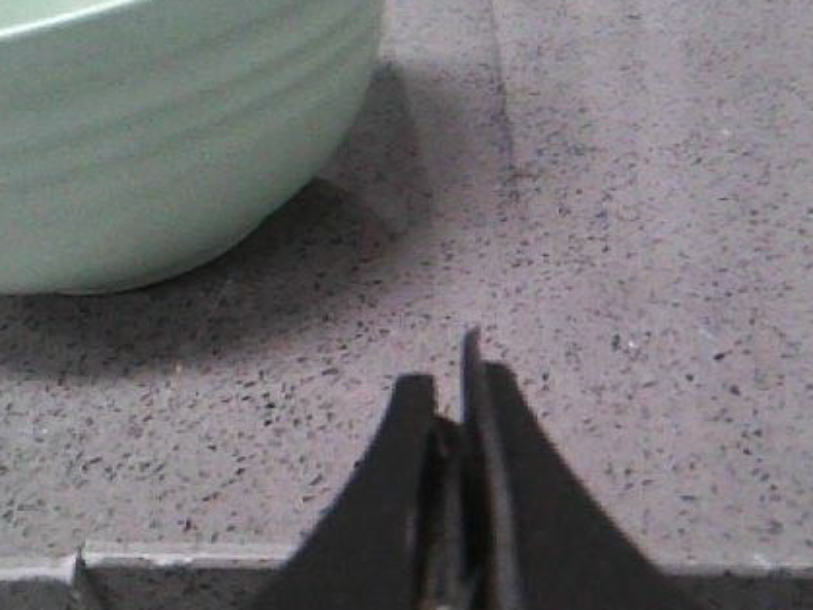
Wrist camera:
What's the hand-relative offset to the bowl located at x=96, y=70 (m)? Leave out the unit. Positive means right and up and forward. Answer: [-0.076, +0.022, +0.098]
